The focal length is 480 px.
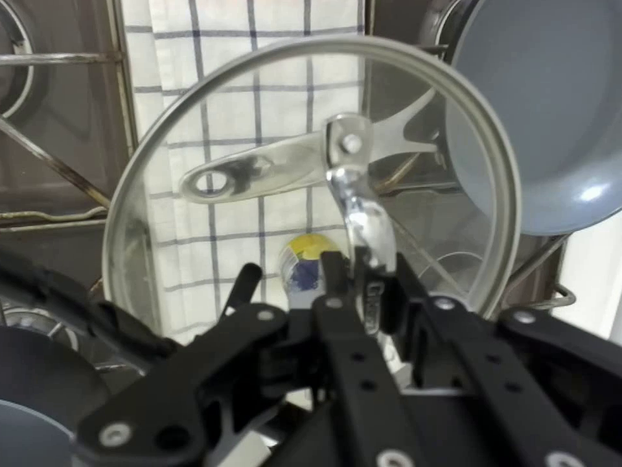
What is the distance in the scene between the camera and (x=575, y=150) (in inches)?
15.32

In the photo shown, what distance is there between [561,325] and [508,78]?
10.90 inches

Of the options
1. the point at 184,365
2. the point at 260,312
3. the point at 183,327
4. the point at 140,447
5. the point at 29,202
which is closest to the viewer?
the point at 140,447

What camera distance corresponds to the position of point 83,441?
76mm

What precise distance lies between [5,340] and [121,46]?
0.208 meters

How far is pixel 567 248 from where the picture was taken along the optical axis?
48.4 cm

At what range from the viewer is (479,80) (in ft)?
1.121

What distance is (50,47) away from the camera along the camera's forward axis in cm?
29.8

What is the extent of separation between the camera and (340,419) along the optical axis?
8.2 cm

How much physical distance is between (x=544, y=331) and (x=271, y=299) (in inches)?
12.00

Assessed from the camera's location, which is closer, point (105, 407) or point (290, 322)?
point (105, 407)

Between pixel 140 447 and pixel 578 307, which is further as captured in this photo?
pixel 578 307

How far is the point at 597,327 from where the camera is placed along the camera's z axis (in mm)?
537

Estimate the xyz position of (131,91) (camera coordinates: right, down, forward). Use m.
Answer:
(-0.125, -0.098, 0.322)

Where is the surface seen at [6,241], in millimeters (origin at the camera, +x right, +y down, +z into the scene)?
(-227, 6, 338)

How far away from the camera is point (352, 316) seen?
122 millimetres

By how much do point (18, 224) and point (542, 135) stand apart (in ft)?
1.313

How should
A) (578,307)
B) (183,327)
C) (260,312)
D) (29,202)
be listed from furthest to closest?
(578,307), (183,327), (29,202), (260,312)

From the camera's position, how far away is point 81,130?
1.063 feet

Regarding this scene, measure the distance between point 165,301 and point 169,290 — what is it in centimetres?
1.1

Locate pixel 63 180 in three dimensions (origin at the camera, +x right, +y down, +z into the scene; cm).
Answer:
(-18.2, -3.9, 33.6)

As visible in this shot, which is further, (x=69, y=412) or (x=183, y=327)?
(x=183, y=327)
